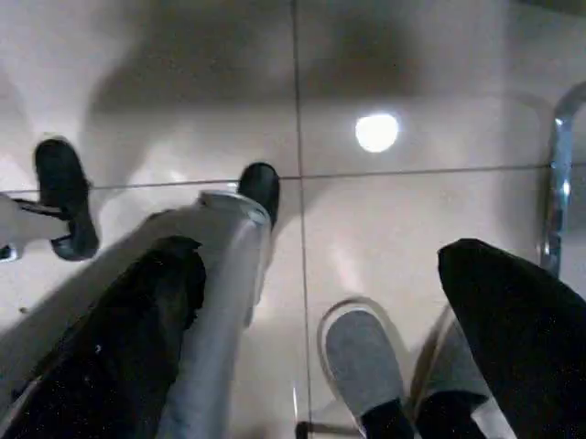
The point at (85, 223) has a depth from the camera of 46.3 centimeters.
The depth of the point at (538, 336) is 6.7 centimeters.
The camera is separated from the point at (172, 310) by 8.0 centimeters.
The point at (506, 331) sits 7.5 centimeters from the camera.
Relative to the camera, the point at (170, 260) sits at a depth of 8.4 centimeters.
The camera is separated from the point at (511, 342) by 7.4 centimeters.
